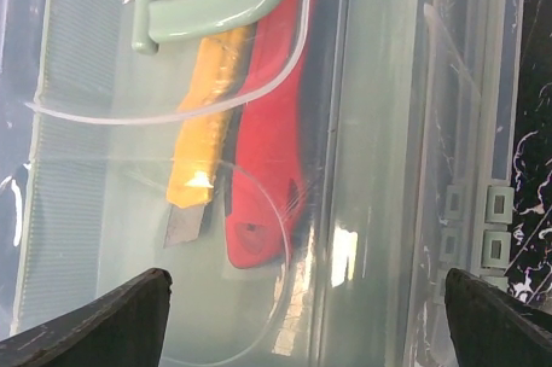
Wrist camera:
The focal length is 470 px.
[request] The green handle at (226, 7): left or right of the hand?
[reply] Left.
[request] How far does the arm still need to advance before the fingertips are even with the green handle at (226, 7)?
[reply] 6.4 centimeters.
